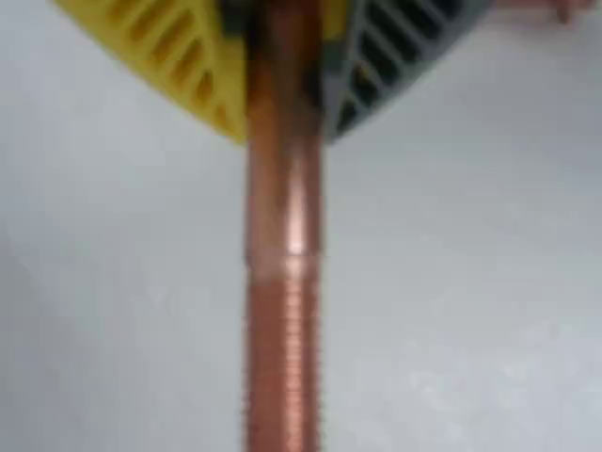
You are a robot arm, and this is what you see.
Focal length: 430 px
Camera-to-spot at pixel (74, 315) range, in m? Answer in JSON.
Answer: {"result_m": 0.231}
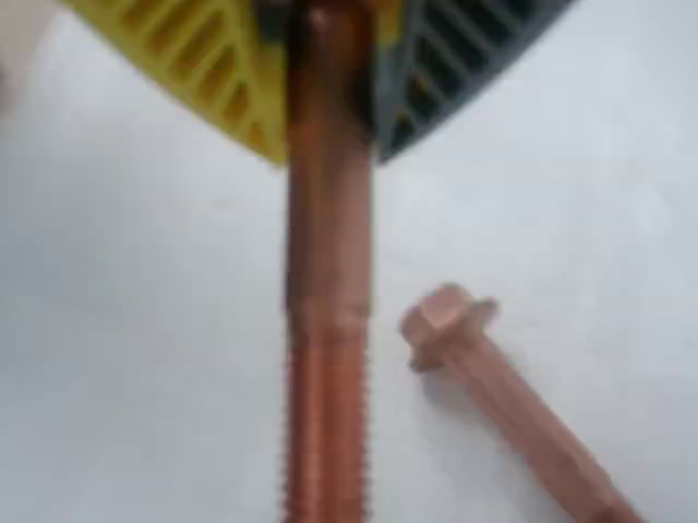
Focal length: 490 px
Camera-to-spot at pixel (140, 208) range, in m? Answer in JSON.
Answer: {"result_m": 0.213}
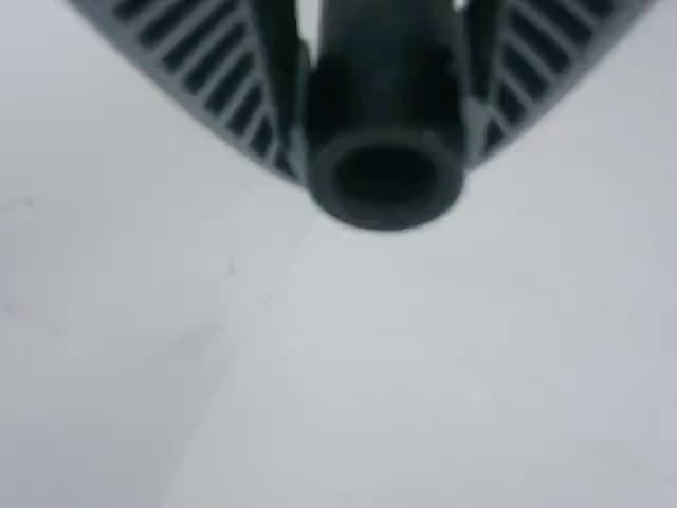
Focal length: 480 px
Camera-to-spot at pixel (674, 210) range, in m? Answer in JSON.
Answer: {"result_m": 0.159}
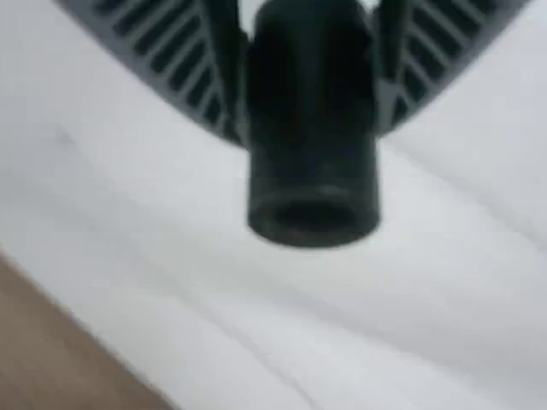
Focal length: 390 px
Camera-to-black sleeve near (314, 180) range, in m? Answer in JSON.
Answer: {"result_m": 0.074}
